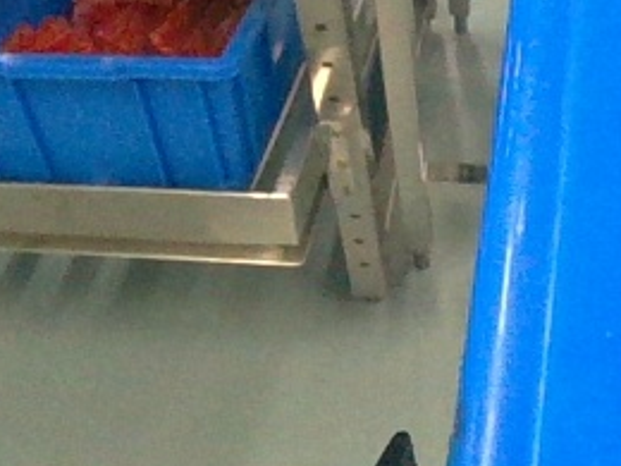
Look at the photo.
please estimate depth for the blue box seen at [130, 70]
About 99.9 centimetres
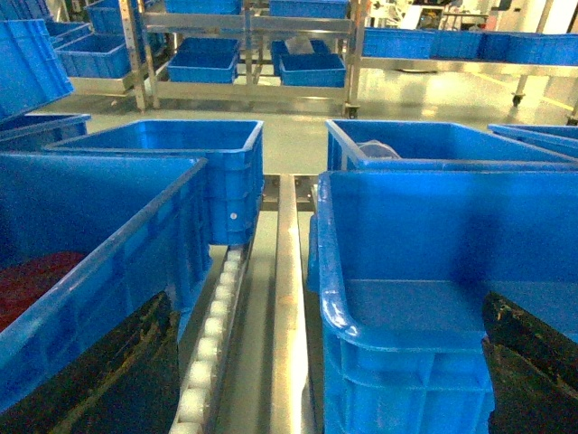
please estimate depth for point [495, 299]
About 9.6 centimetres
